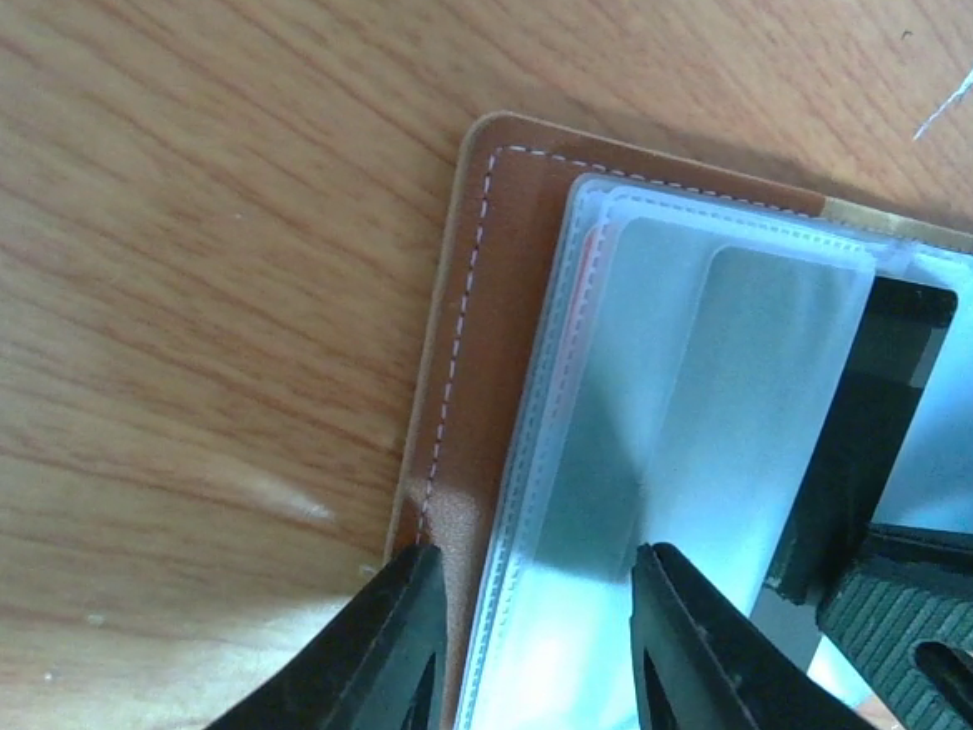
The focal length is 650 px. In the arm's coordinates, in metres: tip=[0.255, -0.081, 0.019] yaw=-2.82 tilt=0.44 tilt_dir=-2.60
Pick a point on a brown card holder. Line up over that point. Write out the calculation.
Brown card holder: pixel (519, 162)
Spot straight below the gripper: (530, 575)
Error right in the picture ≈ 0.002 m
Error up in the picture ≈ 0.059 m
Picture right, in the arm's axes = (cos(yaw), sin(yaw)) = (cos(-2.82), sin(-2.82)) = (-0.949, -0.316)
Picture up, in the arm's axes = (-sin(yaw), cos(yaw)) = (0.316, -0.949)
Move = error right × picture right + error up × picture up = 0.002 × (-0.949, -0.316) + 0.059 × (0.316, -0.949) = (0.017, -0.057) m
New position = tip + move = (0.255, -0.081) + (0.017, -0.057) = (0.272, -0.138) m
Length of the move = √(0.017² + (-0.057)²) = 0.059 m
Lined up before moving (within 0.02 m)? 0.059 ≥ 0.02, so no
